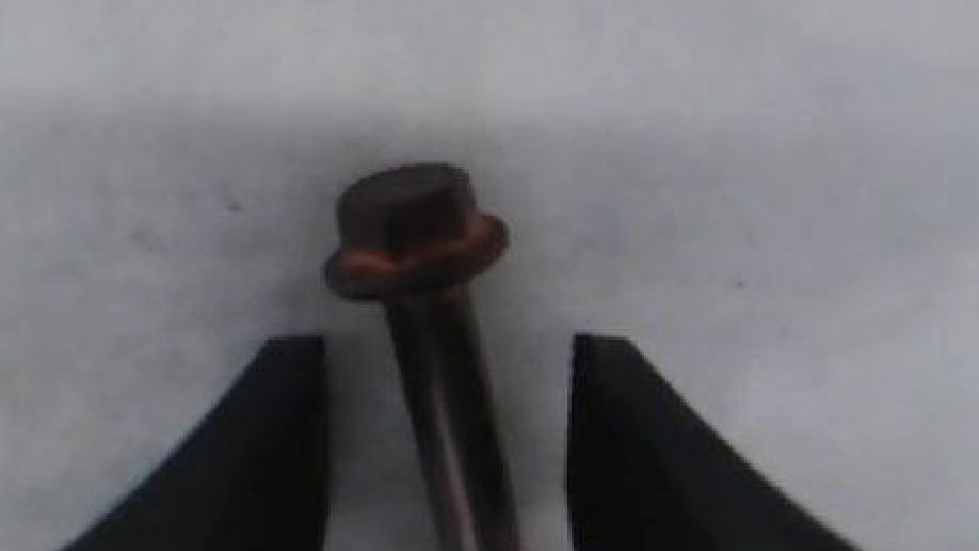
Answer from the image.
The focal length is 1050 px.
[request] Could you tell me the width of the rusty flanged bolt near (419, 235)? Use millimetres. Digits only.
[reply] 17
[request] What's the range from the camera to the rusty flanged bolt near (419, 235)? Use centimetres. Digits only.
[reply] 11.0
